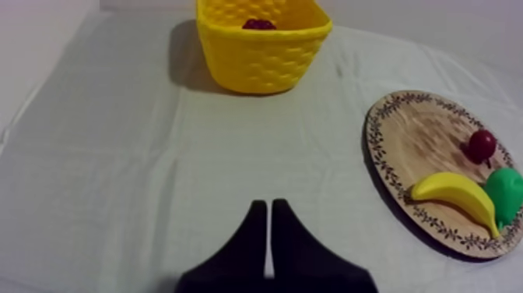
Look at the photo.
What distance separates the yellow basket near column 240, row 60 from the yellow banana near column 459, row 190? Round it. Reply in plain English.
Somewhere around 34 cm.
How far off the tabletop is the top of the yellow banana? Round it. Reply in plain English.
Its top is 4 cm up.
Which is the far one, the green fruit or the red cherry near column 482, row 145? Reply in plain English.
Looks like the red cherry.
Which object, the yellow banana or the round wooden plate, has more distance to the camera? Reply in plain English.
The round wooden plate is the farther one.
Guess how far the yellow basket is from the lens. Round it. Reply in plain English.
Maybe 38 cm.
